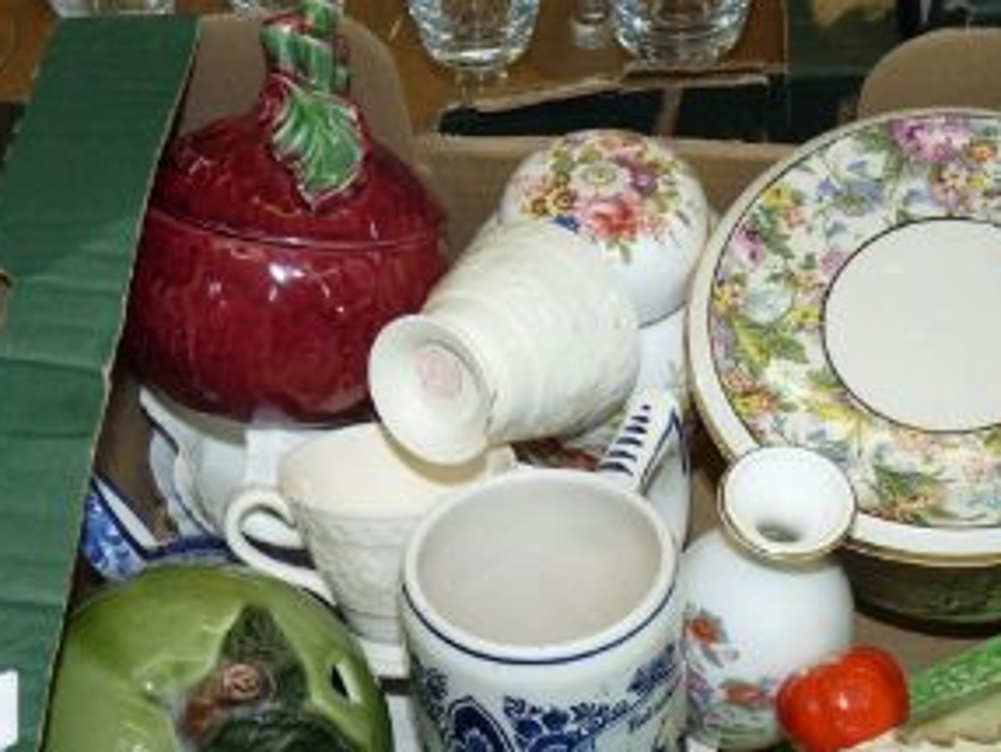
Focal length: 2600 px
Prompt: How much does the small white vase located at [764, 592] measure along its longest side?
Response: Around 10.6 cm.

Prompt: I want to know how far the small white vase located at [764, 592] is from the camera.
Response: Around 88.2 cm.

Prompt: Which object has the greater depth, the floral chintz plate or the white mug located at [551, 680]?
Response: The floral chintz plate.

